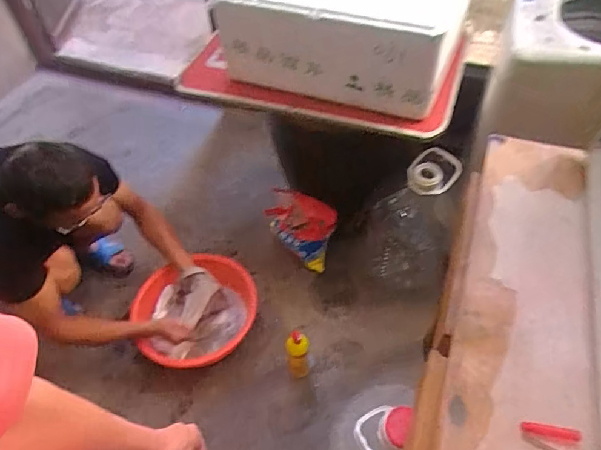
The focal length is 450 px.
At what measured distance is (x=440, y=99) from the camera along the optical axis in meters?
1.318

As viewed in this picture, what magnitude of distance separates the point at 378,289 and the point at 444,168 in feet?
1.728

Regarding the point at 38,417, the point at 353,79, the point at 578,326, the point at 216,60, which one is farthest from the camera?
the point at 216,60

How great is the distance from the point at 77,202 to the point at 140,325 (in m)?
0.416

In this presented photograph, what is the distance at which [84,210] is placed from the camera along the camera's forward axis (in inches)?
41.71

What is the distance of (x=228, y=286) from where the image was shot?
57.19 inches

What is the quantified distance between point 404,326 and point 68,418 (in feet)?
3.960

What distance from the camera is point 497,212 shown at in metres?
0.709

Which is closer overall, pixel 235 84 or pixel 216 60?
pixel 235 84

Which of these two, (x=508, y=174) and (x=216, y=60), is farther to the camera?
(x=216, y=60)

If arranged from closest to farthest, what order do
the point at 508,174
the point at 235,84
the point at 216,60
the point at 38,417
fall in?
1. the point at 38,417
2. the point at 508,174
3. the point at 235,84
4. the point at 216,60

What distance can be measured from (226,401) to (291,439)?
0.745ft

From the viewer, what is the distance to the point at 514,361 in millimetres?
563

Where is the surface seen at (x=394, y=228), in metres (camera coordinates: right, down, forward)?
(0.309, 0.013, 1.489)

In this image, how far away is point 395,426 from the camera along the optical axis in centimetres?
80.9

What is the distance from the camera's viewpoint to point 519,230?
691 mm

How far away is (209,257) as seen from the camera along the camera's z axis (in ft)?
4.930

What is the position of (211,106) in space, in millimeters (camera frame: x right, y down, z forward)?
(-404, -535, 2036)

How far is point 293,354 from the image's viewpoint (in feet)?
4.067

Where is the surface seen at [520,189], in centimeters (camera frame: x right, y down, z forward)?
(36.0, -5.8, 73.8)

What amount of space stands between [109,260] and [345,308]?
928 mm

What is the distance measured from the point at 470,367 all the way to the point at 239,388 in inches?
38.21

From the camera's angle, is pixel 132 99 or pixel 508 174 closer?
pixel 508 174
